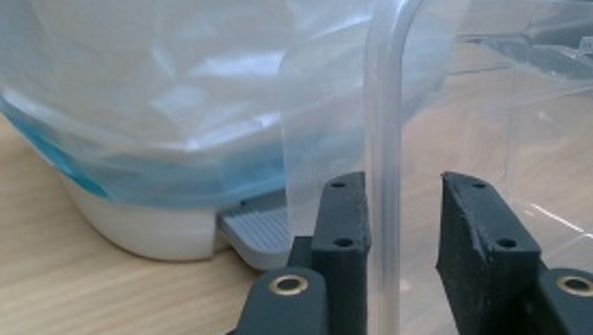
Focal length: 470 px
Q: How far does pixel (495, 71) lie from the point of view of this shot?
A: 15.7 centimeters
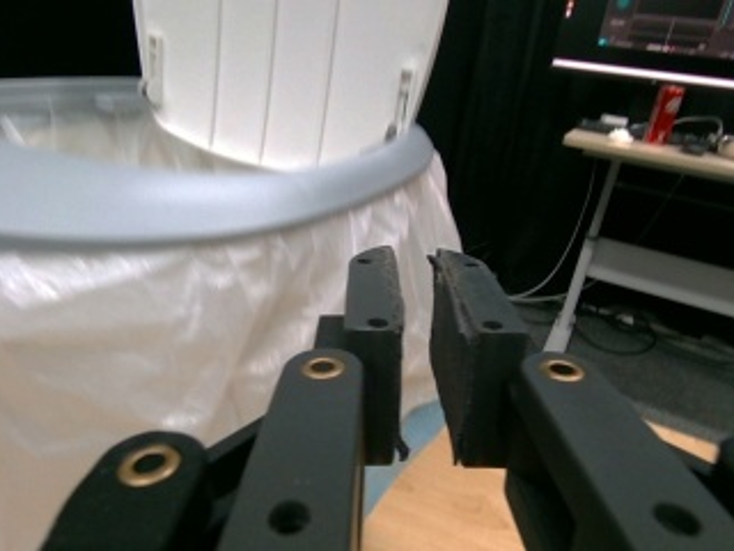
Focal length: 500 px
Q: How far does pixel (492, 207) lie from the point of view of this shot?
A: 203.3 centimeters
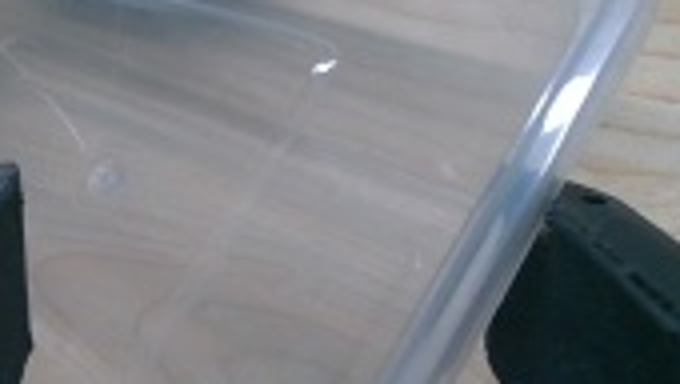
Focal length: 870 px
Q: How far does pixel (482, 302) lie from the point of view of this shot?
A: 9.6 centimeters
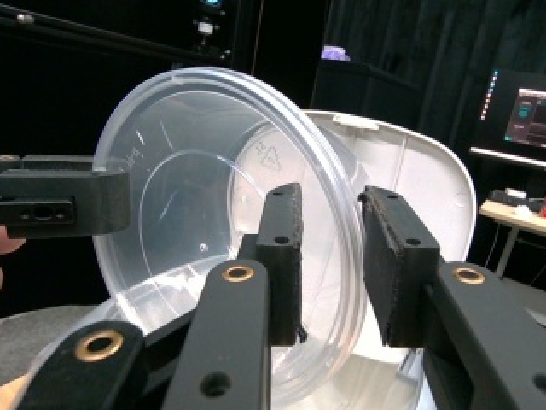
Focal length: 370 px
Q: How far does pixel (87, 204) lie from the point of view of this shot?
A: 14.1 centimeters
